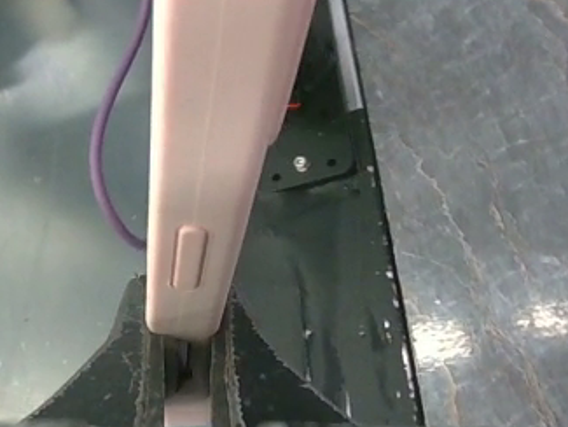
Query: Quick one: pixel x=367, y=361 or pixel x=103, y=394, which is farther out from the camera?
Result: pixel x=367, y=361
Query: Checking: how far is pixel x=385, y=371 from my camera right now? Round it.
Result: 0.41 meters
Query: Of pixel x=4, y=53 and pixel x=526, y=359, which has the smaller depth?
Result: pixel x=526, y=359
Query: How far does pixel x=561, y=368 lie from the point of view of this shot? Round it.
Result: 0.38 meters
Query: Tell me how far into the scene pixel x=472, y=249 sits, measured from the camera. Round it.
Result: 0.42 meters
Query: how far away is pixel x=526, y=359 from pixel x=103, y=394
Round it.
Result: 0.35 meters
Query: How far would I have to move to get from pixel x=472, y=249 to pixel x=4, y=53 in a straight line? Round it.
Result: 0.50 meters
